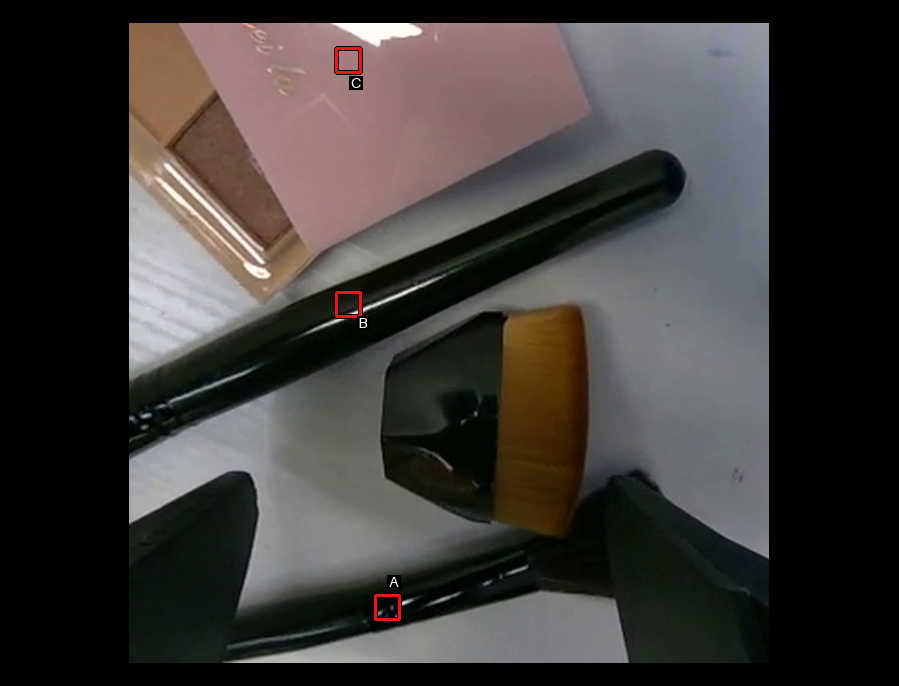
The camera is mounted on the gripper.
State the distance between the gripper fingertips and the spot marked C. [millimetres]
82 mm.
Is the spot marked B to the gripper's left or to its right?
Left.
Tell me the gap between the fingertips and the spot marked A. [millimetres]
36 mm.
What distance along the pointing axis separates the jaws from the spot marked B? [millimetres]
21 mm.
